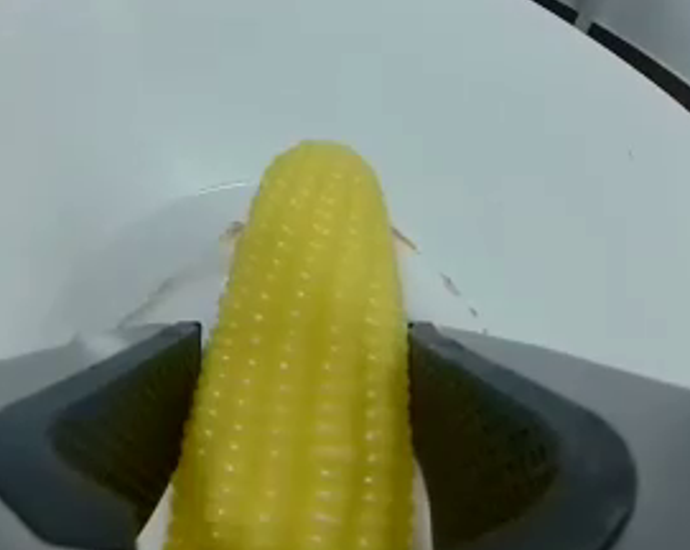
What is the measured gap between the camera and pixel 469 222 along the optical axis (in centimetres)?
20.2

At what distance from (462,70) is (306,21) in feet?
0.413

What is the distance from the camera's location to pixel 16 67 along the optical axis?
228mm

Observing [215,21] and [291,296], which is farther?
[215,21]

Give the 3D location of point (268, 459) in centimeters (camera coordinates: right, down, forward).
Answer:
(-1.6, 4.1, 8.6)

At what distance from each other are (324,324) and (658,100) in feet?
1.005

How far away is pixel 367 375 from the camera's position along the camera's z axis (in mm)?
97

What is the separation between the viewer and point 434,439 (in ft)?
0.310

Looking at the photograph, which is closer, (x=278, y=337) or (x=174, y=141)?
(x=278, y=337)

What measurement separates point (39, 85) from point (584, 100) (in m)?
0.415

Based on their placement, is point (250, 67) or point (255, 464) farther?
point (250, 67)

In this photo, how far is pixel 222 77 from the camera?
0.750 ft

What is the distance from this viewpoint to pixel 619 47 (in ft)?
3.777

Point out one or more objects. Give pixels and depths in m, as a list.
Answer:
- corn cob [304, 350]: 0.096 m

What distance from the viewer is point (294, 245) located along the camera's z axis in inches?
4.14

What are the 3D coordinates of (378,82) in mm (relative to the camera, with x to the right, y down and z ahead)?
(24, -124, 230)

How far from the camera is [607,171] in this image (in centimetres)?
21.2
